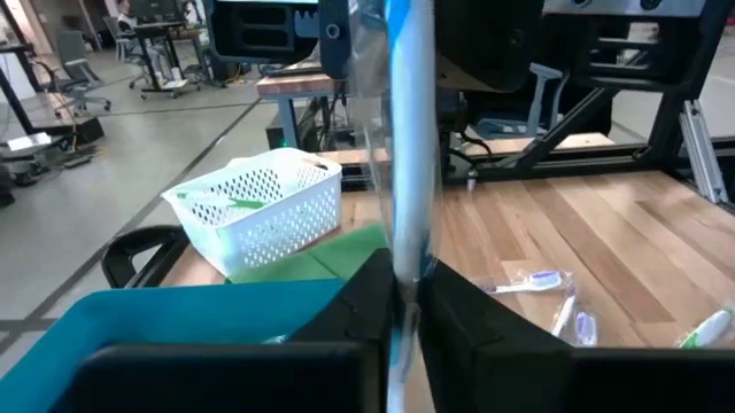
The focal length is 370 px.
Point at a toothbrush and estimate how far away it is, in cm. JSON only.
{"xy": [710, 330], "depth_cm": 31.6}
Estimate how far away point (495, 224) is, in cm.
50.4
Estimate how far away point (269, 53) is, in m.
0.17
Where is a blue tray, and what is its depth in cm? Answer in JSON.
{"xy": [241, 313], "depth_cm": 34.2}
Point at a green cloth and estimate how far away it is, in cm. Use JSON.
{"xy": [333, 259], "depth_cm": 44.6}
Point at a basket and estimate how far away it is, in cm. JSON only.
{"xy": [244, 236], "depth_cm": 40.7}
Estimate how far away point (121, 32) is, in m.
4.89
